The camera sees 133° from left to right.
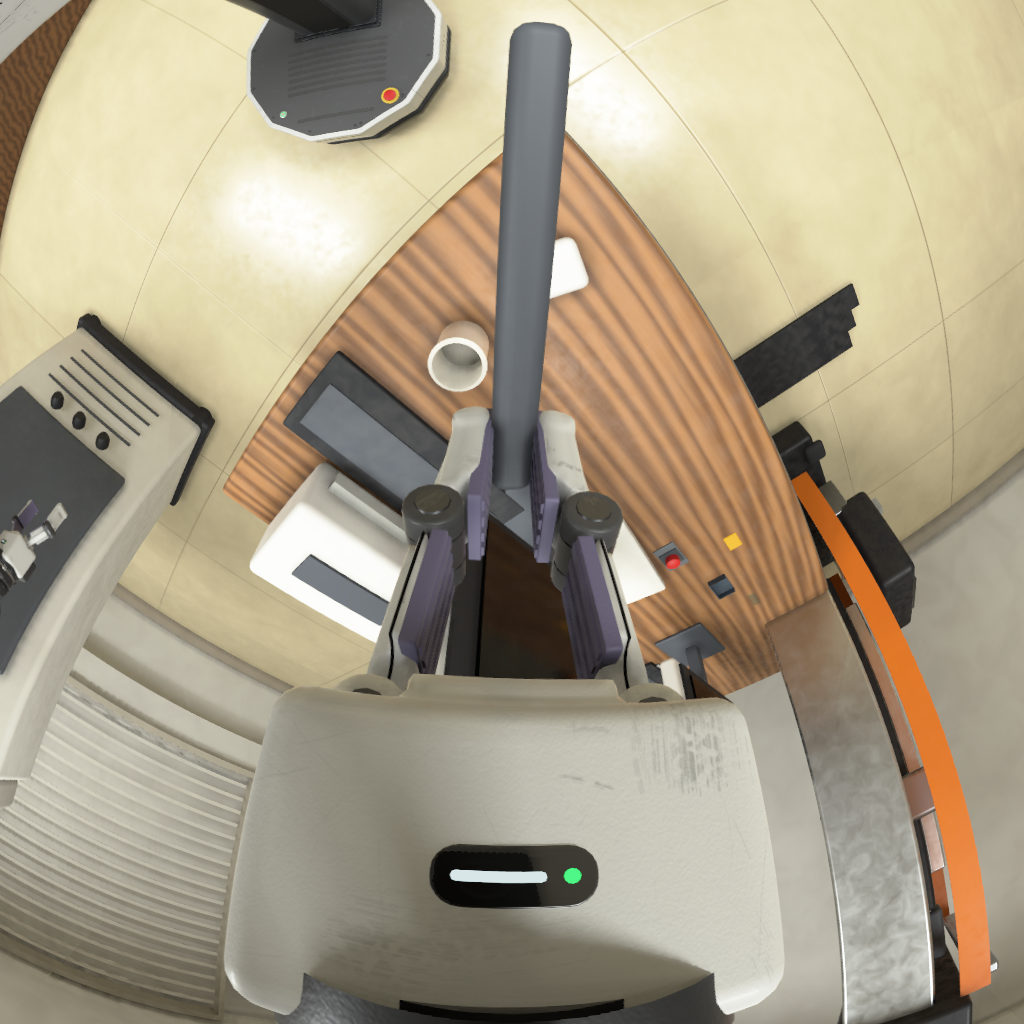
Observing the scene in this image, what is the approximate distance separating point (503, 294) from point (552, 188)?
1.18 inches

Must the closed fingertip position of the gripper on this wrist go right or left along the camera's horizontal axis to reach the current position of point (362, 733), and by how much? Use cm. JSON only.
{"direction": "left", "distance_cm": 1.9}

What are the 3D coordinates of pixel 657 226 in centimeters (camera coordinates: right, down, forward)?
(47.4, -93.1, 117.1)

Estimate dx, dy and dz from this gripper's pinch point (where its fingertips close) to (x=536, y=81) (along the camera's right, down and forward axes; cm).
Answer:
(0.5, -7.9, -7.3)

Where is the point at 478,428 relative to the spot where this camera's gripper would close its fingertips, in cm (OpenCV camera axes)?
(-1.0, -1.0, -0.9)

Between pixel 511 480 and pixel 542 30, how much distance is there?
129 mm

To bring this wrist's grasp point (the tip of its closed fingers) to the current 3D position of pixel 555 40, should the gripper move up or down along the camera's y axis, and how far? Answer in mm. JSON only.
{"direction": "up", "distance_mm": 87}

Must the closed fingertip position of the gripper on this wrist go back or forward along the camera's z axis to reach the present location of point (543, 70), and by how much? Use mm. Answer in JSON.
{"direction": "back", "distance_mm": 75}

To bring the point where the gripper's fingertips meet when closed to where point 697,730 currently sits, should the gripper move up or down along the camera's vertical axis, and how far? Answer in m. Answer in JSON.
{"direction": "down", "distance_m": 0.044}

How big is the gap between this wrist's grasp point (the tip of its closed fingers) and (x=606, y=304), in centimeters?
65.7

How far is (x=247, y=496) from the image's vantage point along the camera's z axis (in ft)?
3.202

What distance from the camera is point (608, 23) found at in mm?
695

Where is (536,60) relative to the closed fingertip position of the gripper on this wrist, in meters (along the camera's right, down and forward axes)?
(0.005, -0.083, -0.077)

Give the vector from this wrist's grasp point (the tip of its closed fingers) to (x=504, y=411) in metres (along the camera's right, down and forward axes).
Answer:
(-0.002, -0.015, -0.011)

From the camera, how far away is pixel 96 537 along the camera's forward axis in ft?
3.400

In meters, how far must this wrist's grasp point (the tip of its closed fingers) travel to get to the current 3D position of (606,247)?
0.645

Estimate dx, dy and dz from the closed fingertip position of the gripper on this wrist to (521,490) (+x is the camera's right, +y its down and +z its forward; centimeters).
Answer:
(2.0, -3.2, 80.3)

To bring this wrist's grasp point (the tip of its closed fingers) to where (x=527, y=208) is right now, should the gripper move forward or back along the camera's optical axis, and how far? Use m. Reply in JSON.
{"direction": "back", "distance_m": 0.051}

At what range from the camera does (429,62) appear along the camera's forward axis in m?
0.667
